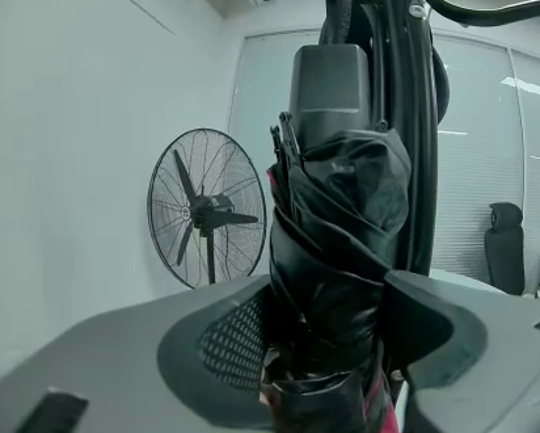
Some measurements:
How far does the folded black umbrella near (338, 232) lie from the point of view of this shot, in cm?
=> 8.2 cm
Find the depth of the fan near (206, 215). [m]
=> 1.036 m
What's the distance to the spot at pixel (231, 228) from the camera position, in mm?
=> 1059 mm
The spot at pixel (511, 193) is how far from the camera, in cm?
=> 72.1 cm
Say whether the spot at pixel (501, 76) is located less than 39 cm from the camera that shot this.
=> nope
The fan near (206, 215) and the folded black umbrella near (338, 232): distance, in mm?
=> 1016 mm
